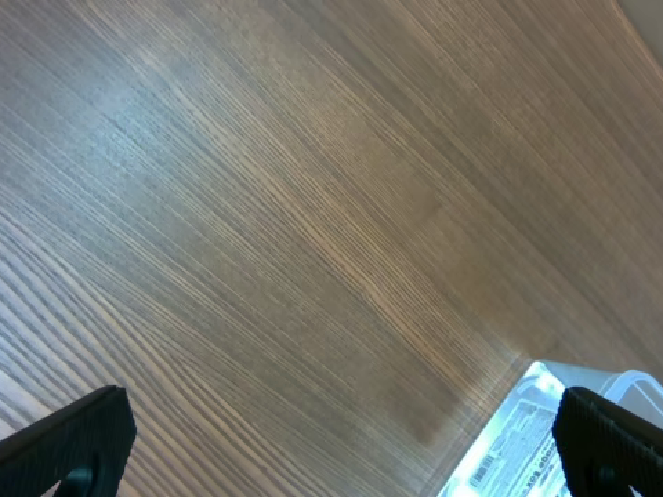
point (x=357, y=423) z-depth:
33.8 cm.
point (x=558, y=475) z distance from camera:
26.8 cm.
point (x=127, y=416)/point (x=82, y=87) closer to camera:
Point (x=127, y=416).
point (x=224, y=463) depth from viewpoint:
31.2 cm.
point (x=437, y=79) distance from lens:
36.5 cm.
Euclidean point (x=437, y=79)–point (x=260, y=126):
15.2 cm.
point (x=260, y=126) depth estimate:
32.5 cm.
